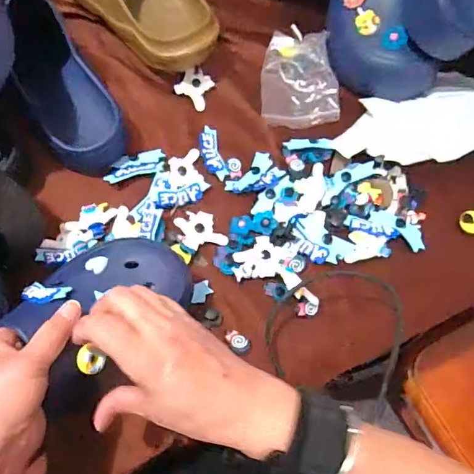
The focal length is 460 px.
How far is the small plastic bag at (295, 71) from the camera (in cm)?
52.0
